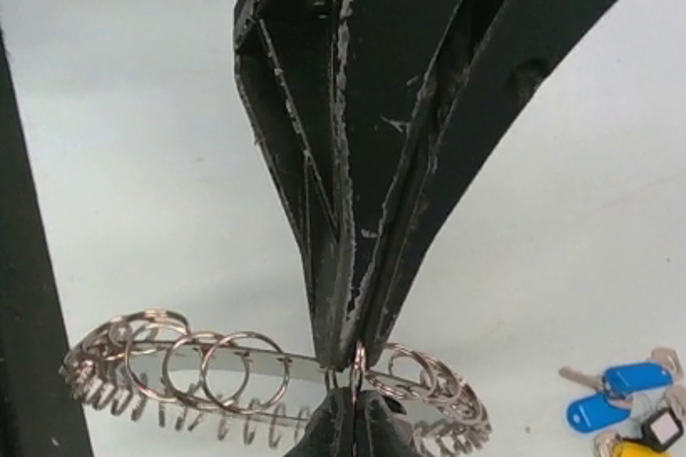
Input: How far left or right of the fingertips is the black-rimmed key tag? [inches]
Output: 7.8 to the right
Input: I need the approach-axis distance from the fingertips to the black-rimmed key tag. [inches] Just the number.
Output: 5.3
